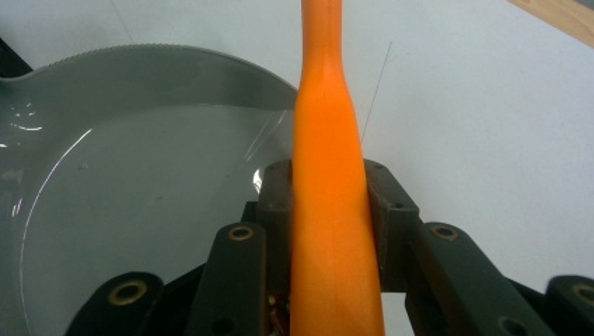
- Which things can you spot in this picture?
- I can see a black gripper, a long orange object, a shiny grey dish or pan, and a white surface with a bit of wood-coloured material in the corner.
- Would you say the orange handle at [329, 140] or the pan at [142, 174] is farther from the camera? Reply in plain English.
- My answer is the pan.
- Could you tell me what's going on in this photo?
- A black gripper holds a long orange object upright in the frame, beside a glossy grey round dish or pan on a white surface.
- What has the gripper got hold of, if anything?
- It's holding a smooth orange object that looks like a utensil handle.
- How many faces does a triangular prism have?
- A triangular prism has five faces.
